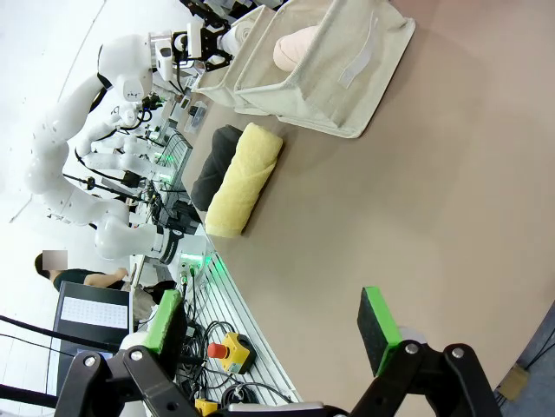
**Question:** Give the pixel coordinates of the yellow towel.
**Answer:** (244, 178)

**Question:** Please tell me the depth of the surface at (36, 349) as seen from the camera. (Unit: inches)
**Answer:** Roughly 107 in.

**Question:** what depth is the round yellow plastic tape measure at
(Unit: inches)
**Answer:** I can't answer that: there isn't a round yellow plastic tape measure in the photo.

